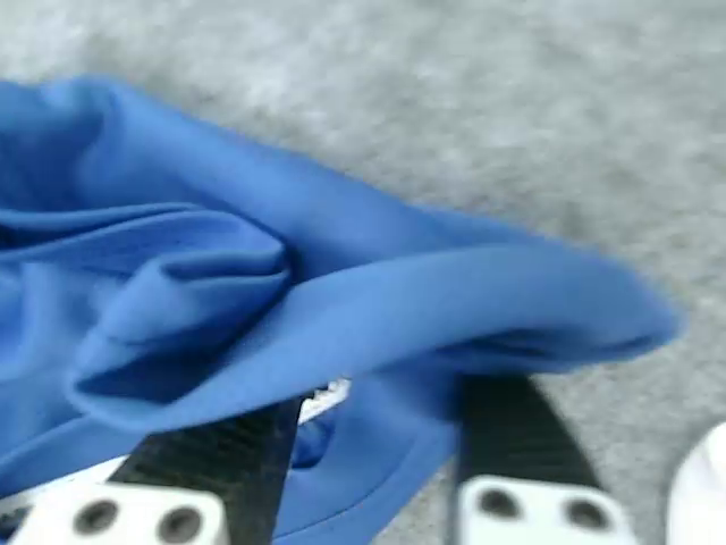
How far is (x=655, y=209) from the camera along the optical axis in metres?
0.106

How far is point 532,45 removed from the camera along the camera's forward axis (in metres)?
0.092

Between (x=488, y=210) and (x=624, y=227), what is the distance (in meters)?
0.029

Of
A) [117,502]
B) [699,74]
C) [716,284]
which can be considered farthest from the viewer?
[716,284]

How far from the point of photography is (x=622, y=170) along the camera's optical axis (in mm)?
103

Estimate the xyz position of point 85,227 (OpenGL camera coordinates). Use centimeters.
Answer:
(-5.3, 0.7, -10.1)

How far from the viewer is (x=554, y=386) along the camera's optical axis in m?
0.129

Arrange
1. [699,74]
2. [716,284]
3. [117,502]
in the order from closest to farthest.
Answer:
[117,502] → [699,74] → [716,284]

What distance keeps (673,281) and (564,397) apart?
3.8cm

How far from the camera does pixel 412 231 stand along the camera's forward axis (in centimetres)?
10.0

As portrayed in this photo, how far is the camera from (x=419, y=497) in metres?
0.145

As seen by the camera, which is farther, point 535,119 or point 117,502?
point 535,119

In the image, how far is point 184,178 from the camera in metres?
0.098

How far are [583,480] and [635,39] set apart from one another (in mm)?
76

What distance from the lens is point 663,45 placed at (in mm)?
92

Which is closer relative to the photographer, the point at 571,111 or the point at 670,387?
the point at 571,111

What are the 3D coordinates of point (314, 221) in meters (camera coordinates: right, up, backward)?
(-0.008, 0.008, -0.099)

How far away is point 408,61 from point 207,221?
0.049m

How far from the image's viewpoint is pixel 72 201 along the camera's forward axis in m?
0.101

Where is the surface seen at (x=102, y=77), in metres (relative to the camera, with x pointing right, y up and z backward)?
(-0.047, 0.035, -0.095)

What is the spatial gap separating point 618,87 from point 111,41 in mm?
93

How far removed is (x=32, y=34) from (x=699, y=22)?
0.391 ft

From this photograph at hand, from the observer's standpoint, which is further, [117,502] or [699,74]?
[699,74]
